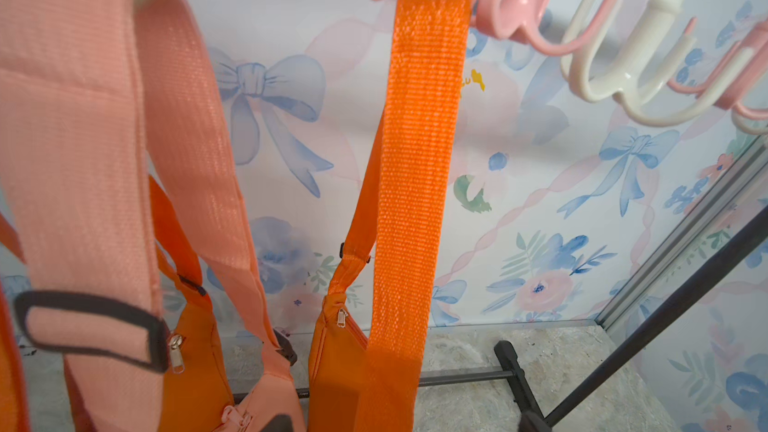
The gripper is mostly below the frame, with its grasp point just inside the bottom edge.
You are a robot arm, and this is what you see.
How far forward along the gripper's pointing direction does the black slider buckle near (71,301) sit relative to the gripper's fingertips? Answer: Around 2.3 centimeters to go.
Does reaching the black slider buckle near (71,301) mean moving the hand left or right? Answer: Left, I think.
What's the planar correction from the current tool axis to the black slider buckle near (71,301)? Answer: It's 11.3 centimeters left and 2.7 centimeters up.
